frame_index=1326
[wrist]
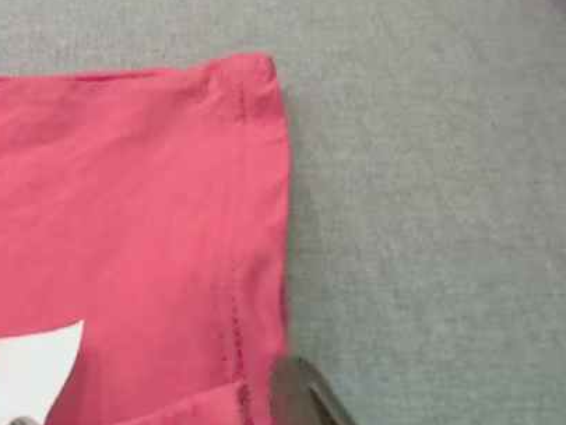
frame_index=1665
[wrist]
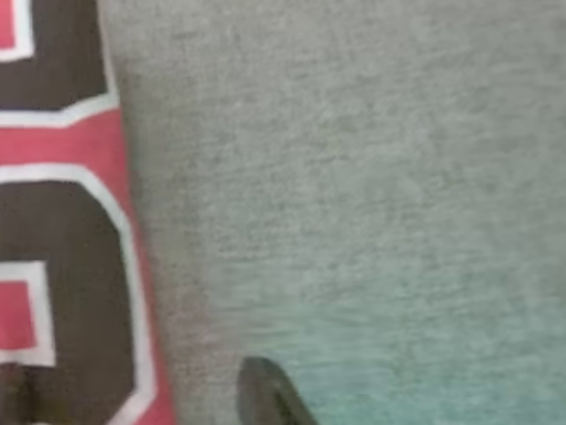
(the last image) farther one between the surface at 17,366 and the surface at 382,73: surface at 382,73
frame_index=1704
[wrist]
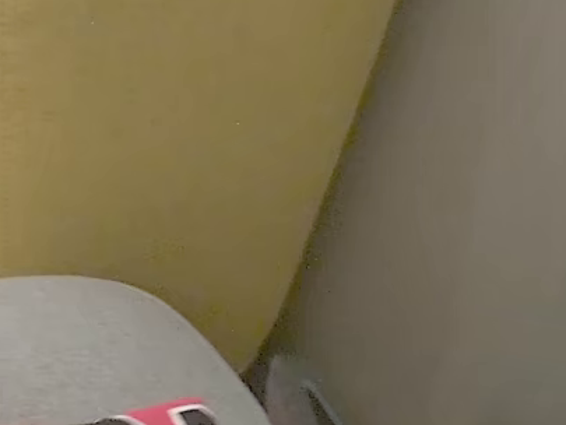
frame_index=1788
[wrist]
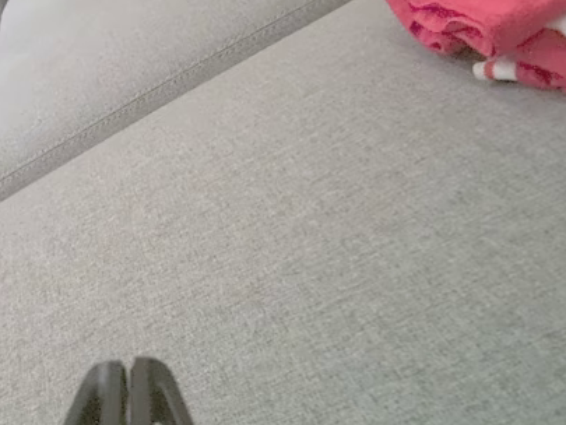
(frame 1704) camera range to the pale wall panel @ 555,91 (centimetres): 45.5
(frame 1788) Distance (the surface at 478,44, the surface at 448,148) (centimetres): 4.0
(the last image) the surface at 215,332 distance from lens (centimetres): 22.9
